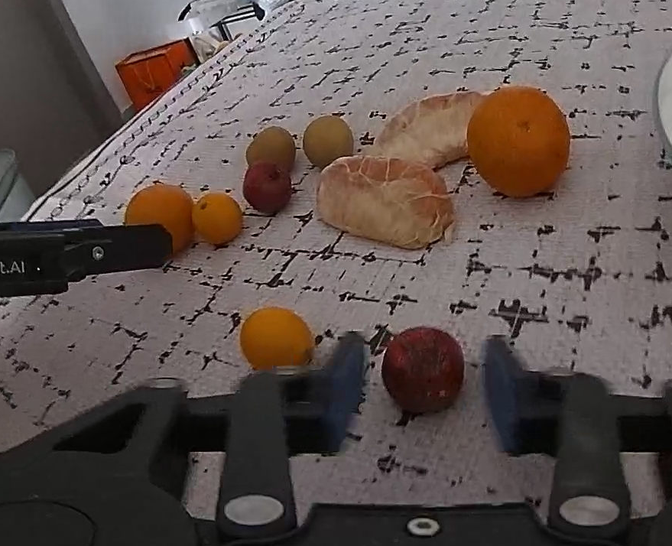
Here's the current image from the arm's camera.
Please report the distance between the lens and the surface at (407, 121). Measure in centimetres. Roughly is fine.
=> 26 cm
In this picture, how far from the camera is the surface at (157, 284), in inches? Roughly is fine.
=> 10 in
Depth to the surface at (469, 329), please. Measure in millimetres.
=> 179 mm
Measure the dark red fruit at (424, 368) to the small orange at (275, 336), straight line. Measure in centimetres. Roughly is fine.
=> 5 cm
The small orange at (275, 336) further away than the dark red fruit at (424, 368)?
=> Yes
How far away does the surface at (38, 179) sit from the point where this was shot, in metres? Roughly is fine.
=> 2.40 m
